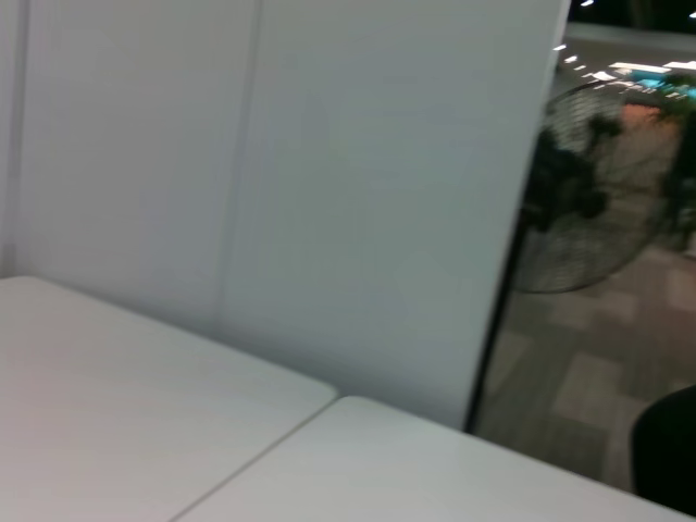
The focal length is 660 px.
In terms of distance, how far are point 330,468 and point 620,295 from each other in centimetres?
410.4

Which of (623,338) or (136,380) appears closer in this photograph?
(136,380)

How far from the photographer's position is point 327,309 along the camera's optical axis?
923 mm

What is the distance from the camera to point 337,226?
0.896m

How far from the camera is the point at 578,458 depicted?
2239mm

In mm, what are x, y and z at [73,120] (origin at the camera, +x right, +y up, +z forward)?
(-415, 223, 1036)

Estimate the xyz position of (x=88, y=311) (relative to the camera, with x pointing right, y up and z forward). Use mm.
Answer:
(-375, -71, 991)

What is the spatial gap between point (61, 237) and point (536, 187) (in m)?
1.086

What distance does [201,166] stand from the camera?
3.159 ft

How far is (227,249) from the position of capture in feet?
3.181

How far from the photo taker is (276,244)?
93.7cm

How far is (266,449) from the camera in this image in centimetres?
70.1

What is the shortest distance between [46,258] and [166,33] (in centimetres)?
42.8

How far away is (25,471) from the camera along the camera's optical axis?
0.598 m

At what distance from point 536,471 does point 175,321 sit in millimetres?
568

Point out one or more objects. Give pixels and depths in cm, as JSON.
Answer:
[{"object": "standing fan", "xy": [597, 208], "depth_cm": 163.8}, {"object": "white partition", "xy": [327, 197], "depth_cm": 89.4}]

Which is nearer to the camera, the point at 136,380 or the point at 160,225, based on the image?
the point at 136,380

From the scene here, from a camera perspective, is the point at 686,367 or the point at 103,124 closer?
the point at 103,124
